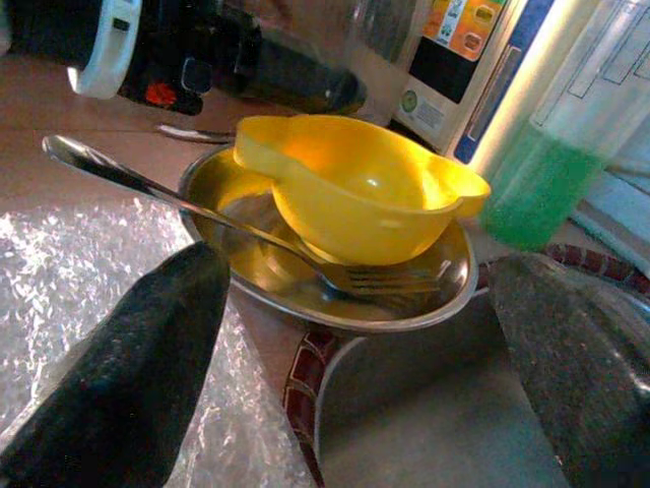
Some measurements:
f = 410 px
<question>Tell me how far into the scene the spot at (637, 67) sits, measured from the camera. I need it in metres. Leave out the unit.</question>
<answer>0.231</answer>
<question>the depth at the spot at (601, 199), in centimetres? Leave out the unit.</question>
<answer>40.5</answer>
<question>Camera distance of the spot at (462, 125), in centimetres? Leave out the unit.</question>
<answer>32.8</answer>
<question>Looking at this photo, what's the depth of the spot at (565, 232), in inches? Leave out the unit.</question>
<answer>13.8</answer>
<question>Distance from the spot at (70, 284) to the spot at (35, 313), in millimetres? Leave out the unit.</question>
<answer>17</answer>
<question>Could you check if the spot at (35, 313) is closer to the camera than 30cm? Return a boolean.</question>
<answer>true</answer>
